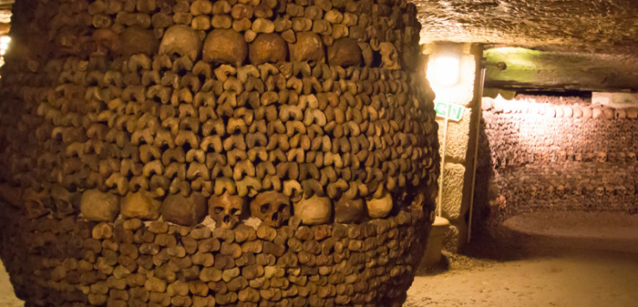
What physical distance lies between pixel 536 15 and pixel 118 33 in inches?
105

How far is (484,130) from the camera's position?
6.21 meters

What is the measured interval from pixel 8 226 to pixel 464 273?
392 cm

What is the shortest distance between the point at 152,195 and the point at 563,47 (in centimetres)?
403

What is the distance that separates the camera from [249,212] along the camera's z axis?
5.98 feet

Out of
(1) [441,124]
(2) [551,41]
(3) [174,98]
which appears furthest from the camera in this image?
(1) [441,124]

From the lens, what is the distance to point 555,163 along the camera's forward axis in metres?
7.80

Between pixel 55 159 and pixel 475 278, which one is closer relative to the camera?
pixel 55 159

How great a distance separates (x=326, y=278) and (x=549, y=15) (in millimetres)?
2491

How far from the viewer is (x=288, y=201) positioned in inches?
69.6

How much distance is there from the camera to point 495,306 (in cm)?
395

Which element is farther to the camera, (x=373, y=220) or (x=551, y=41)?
(x=551, y=41)

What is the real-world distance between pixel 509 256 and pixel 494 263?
1.24ft

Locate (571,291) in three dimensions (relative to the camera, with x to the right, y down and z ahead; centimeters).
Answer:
(203, 111, 426)

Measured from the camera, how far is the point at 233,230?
176 cm

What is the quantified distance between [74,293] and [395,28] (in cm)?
151

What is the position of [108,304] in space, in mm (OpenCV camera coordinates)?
(-719, 517, 1806)

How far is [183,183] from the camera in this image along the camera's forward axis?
1715mm

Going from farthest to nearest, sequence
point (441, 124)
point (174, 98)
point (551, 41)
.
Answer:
point (441, 124)
point (551, 41)
point (174, 98)

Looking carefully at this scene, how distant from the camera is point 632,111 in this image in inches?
309

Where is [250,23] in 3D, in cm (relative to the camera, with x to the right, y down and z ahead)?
(-23, -43, 177)

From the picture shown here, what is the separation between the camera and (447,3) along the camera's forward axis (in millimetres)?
3174
